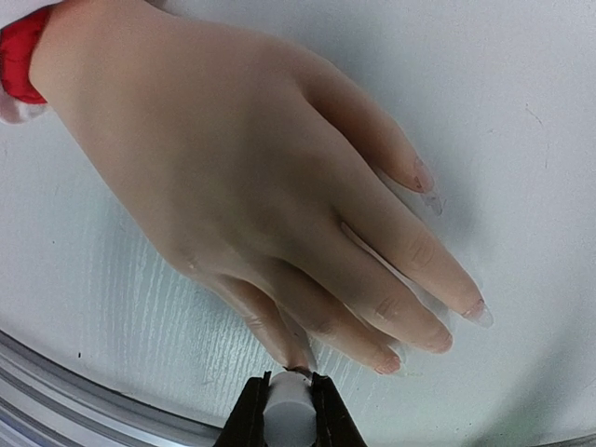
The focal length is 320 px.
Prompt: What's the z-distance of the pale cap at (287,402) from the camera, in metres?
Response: Maybe 0.072 m.

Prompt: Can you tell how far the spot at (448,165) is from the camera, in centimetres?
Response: 12.2 cm from the camera.

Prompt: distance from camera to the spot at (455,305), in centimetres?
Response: Maybe 10.4 cm.

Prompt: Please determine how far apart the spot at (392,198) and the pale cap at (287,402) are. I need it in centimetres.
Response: That's roughly 6.6 cm.

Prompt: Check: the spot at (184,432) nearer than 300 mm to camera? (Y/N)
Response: Y.

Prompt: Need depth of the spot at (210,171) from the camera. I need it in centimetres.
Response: The camera is 8.7 cm from the spot at (210,171).

